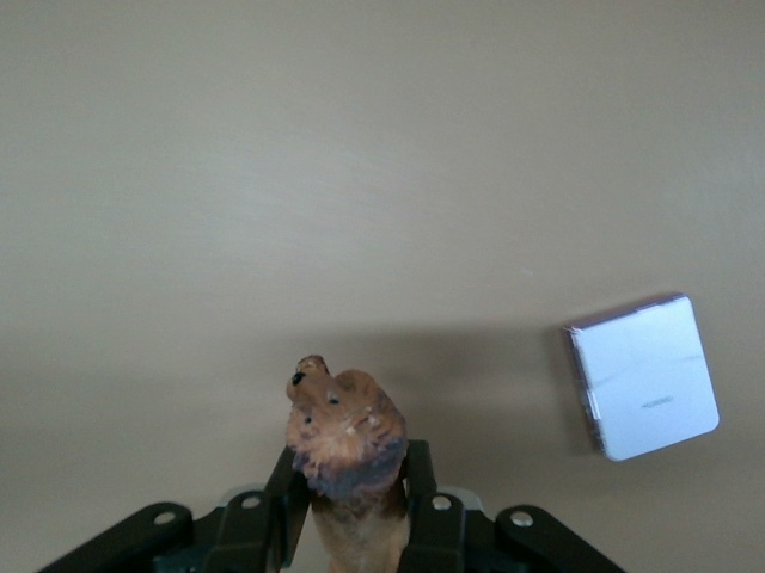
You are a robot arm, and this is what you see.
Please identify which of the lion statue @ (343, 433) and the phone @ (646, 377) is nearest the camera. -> lion statue
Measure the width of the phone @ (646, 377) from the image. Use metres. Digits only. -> 0.075
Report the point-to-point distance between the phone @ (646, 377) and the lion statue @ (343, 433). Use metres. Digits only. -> 0.218
